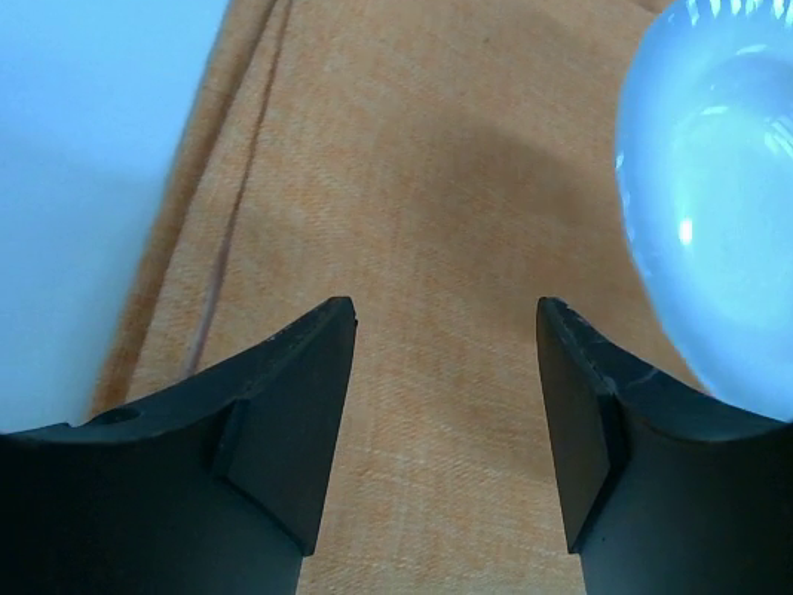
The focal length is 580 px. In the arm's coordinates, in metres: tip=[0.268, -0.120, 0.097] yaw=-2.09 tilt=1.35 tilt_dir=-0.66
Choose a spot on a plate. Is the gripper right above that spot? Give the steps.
Plate: pixel (774, 153)
Going straight down, the gripper lands at: (338, 372)
Gap right in the picture ≈ 0.165 m
Gap up in the picture ≈ 0.100 m
Picture right, in the arm's axes = (cos(yaw), sin(yaw)) = (cos(-2.09), sin(-2.09)) = (-0.496, -0.868)
Picture up, in the arm's axes = (-sin(yaw), cos(yaw)) = (0.868, -0.496)
Move = gap right × picture right + gap up × picture up = 0.165 × (-0.496, -0.868) + 0.100 × (0.868, -0.496) = (0.005, -0.193) m
Goal = tip + move = (0.268, -0.120) + (0.005, -0.193) = (0.273, -0.313) m
Length of the move = √(0.005² + (-0.193)²) = 0.193 m
Lined up (within 0.02 m)? 0.193 ≥ 0.02, so no
